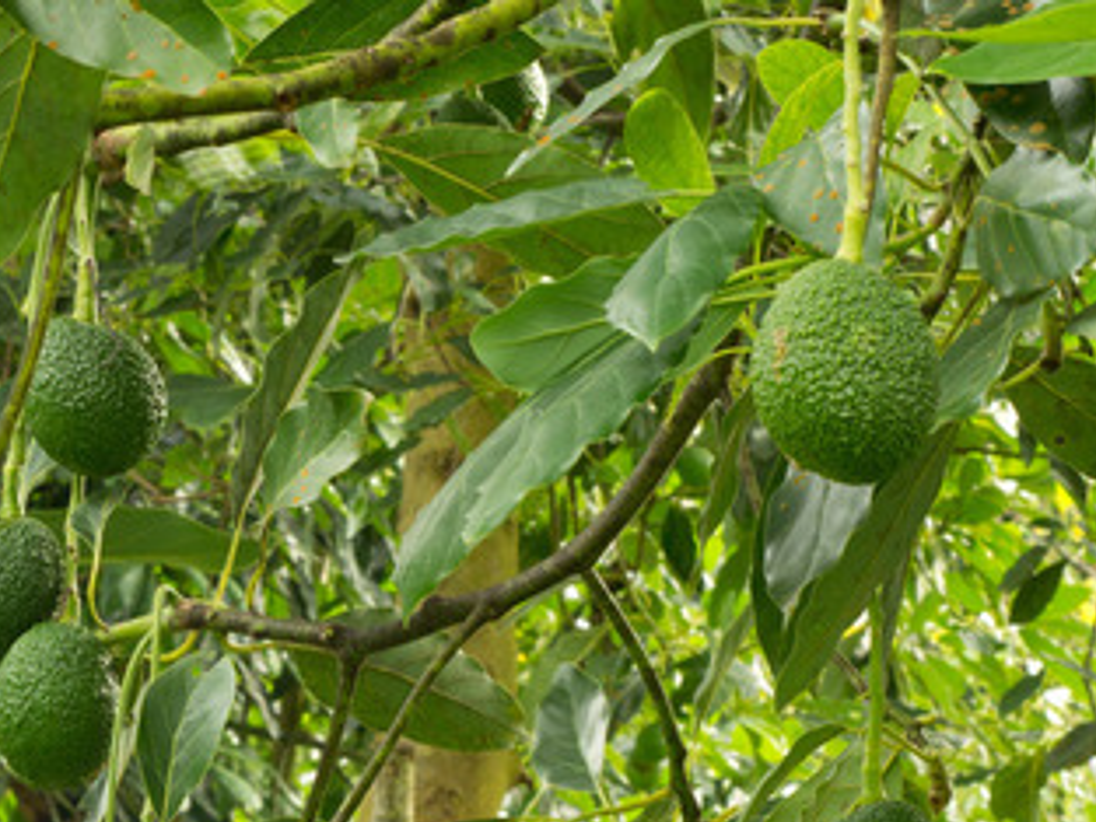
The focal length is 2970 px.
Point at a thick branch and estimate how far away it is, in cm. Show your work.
Position in the image: (502, 589)
Edges: (173, 624), (726, 386)
Size in the image = √((726 - 173)² + (624 - 386)²) = 602 px
Real size ≈ 28.2 cm
Depth = focal length × real size / size in the image = 2970 × 28.2 / 602 = 139.1 cm
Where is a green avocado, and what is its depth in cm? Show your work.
Position in the image: (845, 372)
Edges: (824, 264), (866, 480)
Size in the image = √((866 - 824)² + (480 - 264)²) = 220 px
Real size ≈ 8.2 cm
Depth = focal length × real size / size in the image = 2970 × 8.2 / 220 = 110.7 cm
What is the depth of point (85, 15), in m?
1.11
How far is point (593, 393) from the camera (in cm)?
115.3
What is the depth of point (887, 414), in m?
1.10
